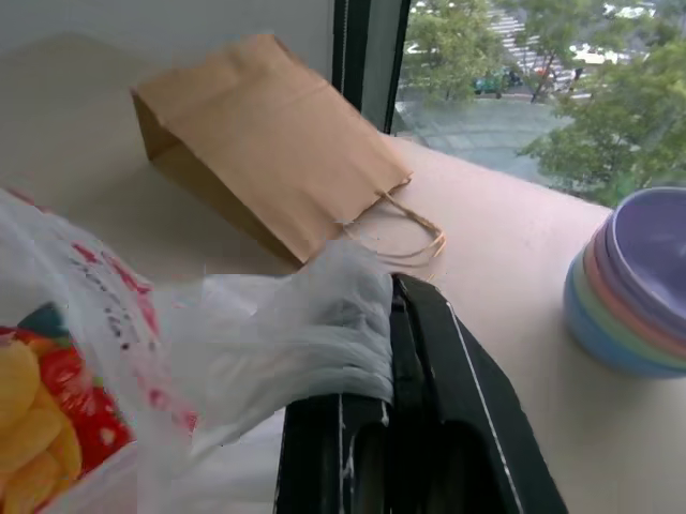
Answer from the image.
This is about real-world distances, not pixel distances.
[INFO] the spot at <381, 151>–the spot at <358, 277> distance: 35.9 centimeters.
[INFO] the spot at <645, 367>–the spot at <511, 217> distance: 17.7 centimeters.
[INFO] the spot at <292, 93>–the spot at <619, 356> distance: 35.1 centimeters.
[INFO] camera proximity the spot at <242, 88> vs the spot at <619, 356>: The spot at <619, 356>.
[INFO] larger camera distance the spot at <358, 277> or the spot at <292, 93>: The spot at <292, 93>.
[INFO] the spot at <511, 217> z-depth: 40.4 centimeters.
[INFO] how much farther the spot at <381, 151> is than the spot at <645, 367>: 14.9 centimeters.
